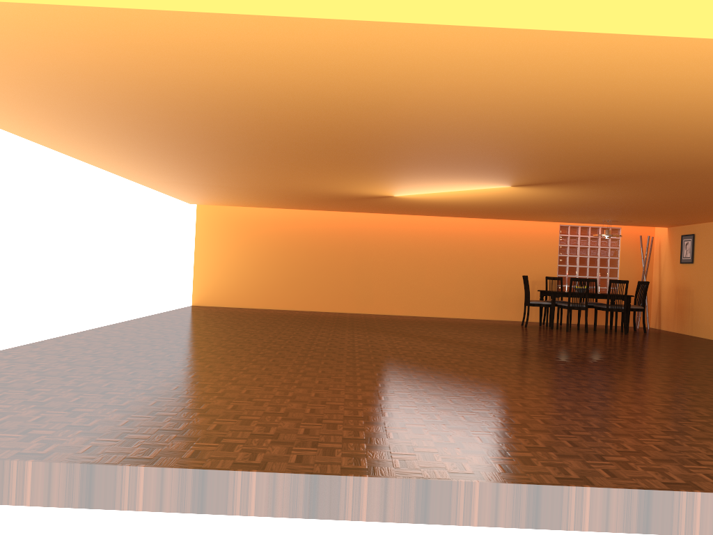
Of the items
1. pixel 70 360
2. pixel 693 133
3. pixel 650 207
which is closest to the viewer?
pixel 693 133

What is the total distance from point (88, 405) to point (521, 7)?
279cm

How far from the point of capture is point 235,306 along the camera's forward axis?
10.7 meters

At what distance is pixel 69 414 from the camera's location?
3013mm

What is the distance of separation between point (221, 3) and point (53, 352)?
3582mm

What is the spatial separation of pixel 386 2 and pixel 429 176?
3774 millimetres

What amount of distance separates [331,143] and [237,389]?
77.9 inches

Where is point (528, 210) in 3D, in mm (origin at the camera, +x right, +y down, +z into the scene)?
(2428, -803, 8735)

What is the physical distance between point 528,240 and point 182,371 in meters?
7.77

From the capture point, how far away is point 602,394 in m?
4.23

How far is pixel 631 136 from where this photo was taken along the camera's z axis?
3980 mm

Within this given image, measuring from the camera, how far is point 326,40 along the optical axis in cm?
255

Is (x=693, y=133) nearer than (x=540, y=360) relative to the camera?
Yes

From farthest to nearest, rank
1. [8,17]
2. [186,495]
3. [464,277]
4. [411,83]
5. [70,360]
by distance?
1. [464,277]
2. [70,360]
3. [411,83]
4. [8,17]
5. [186,495]

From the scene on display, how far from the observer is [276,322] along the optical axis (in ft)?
27.5

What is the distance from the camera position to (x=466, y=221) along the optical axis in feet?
35.2

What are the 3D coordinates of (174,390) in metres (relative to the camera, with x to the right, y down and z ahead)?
(-1.09, 0.73, 3.69)

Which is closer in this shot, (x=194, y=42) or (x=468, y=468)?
(x=468, y=468)

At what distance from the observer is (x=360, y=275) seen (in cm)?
1073

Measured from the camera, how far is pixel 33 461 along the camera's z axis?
2.31m

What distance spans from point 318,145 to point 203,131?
0.87 m

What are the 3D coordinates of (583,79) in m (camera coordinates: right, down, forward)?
(1.06, -0.88, 2.88)
